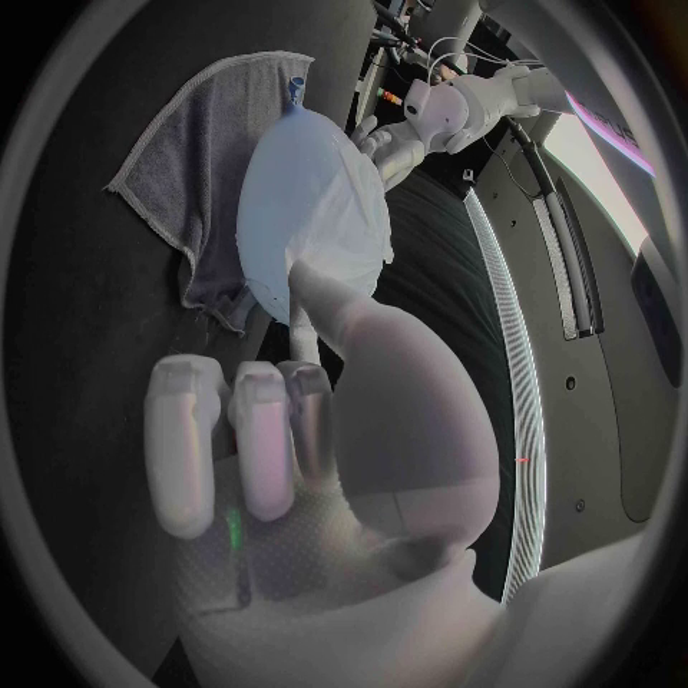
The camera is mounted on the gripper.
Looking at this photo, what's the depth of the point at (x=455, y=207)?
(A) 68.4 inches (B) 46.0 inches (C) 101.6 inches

A

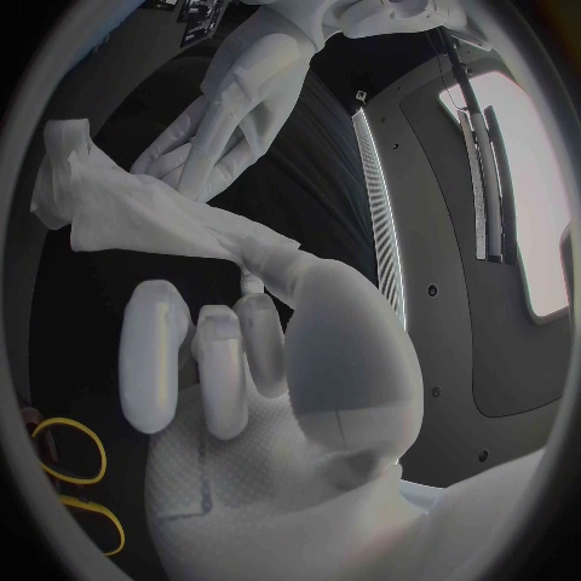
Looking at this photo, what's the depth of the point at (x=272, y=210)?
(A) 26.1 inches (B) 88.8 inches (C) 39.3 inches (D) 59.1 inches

A

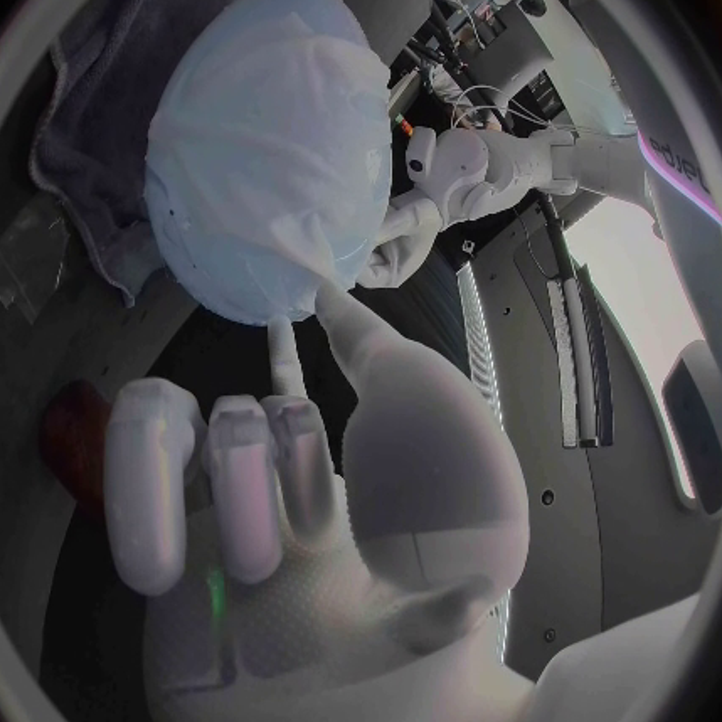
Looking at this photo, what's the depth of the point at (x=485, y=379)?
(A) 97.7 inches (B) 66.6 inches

B

